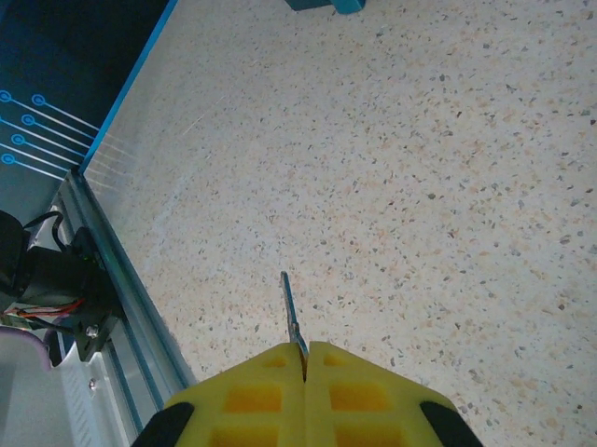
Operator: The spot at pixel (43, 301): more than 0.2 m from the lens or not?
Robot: Yes
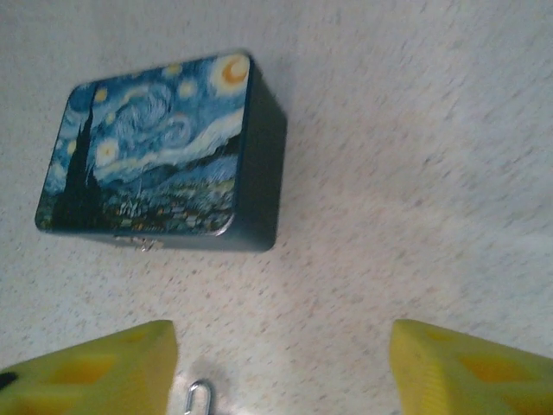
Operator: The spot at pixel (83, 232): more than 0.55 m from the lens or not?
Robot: No
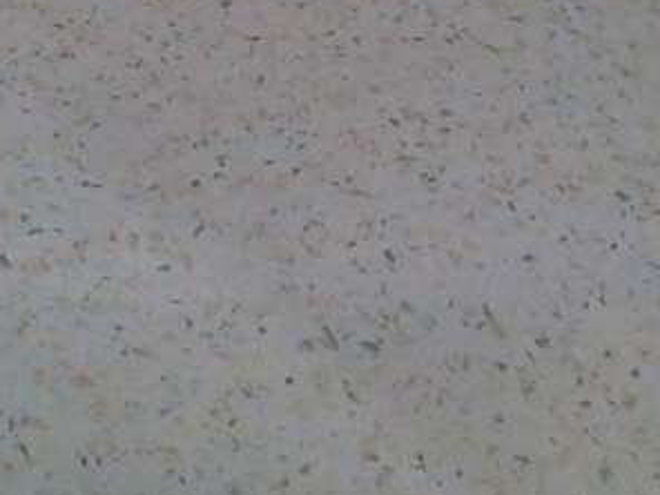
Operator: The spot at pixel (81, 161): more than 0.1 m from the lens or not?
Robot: Yes
